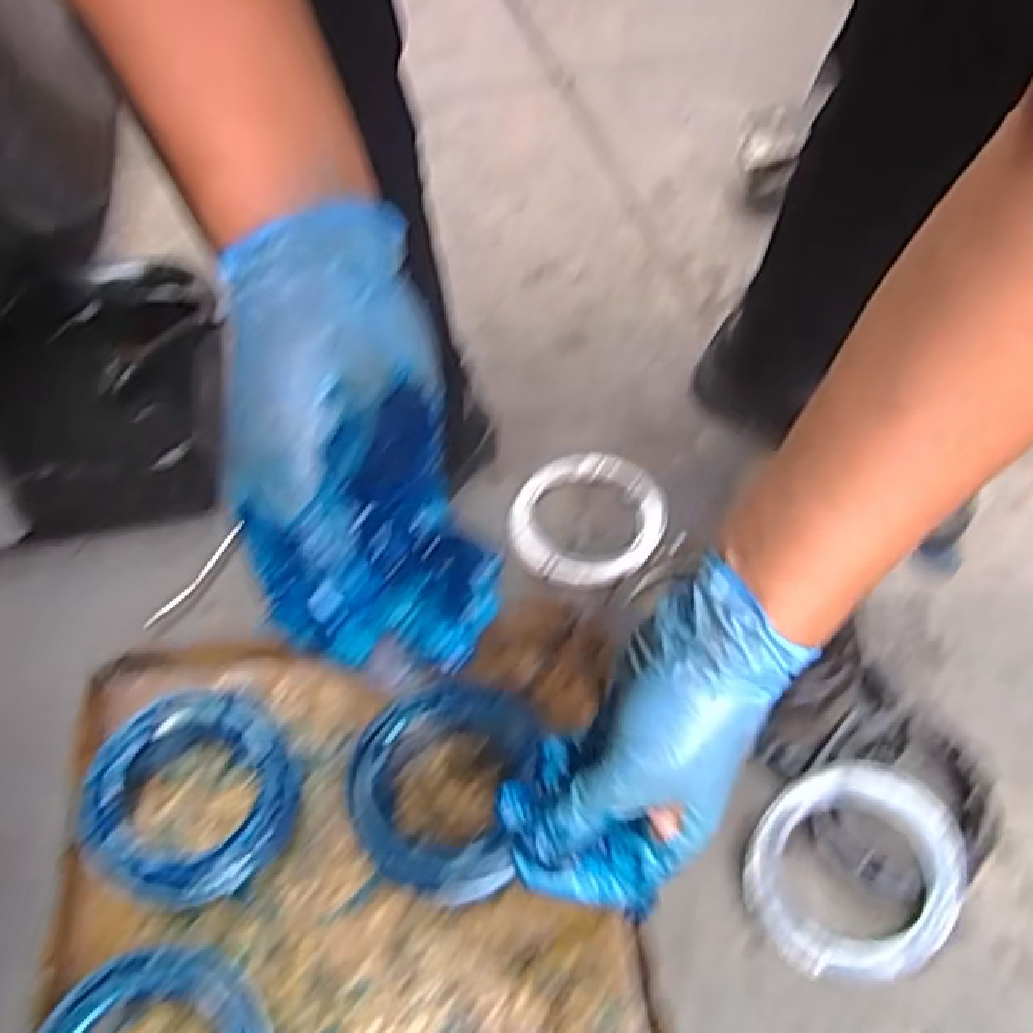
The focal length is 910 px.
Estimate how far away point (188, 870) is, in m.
0.60
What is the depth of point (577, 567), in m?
0.76
